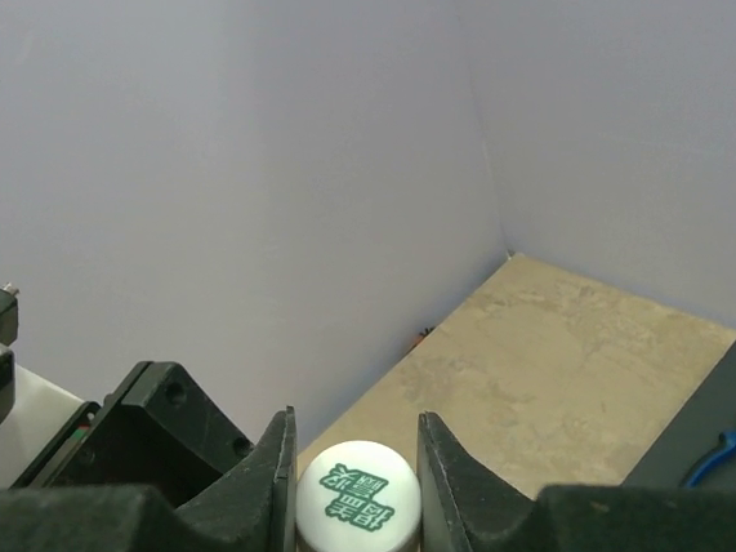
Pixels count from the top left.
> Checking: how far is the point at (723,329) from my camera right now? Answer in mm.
About 694 millimeters from the camera.
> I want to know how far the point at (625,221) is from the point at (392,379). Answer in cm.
It comes to 38.7 centimeters.
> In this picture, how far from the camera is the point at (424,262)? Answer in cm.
I'd estimate 84.7 centimeters.
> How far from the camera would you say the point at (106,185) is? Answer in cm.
The depth is 55.5 centimeters.
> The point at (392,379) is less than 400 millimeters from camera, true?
no
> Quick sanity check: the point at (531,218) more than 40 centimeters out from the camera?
yes
